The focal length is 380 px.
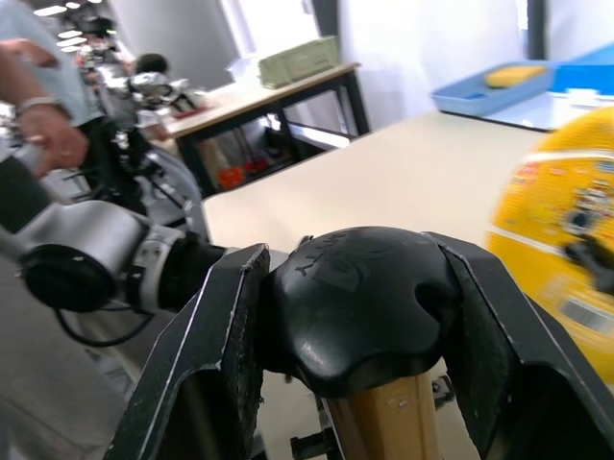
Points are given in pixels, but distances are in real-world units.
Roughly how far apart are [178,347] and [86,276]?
23.7cm

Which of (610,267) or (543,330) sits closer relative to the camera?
(543,330)

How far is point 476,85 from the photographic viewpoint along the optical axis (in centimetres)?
79.8

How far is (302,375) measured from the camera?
6.7 cm

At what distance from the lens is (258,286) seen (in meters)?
0.08

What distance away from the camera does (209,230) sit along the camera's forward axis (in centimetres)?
64.1

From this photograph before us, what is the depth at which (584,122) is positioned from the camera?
198 millimetres

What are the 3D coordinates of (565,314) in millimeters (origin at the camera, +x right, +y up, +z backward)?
(136, -45, -195)

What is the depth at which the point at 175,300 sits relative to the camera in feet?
0.93

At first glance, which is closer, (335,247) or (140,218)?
(335,247)

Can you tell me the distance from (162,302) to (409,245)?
0.814 ft

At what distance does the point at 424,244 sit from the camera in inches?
3.14

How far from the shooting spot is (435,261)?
0.250 feet

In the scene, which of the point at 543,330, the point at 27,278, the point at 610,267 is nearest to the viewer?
the point at 543,330

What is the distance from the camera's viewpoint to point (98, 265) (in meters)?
0.26

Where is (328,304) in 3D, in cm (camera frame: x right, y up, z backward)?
(0.4, -1.4, -6.8)

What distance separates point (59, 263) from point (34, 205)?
0.178 feet

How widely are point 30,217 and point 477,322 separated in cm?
30.8

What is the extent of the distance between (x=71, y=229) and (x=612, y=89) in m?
0.59

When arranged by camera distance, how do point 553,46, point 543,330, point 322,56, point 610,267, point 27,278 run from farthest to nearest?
point 322,56 → point 553,46 → point 27,278 → point 610,267 → point 543,330

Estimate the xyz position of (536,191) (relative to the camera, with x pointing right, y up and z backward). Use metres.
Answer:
(0.134, 0.022, -0.216)

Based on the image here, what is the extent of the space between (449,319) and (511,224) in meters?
0.18

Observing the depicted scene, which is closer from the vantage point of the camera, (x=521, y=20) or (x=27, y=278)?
(x=27, y=278)
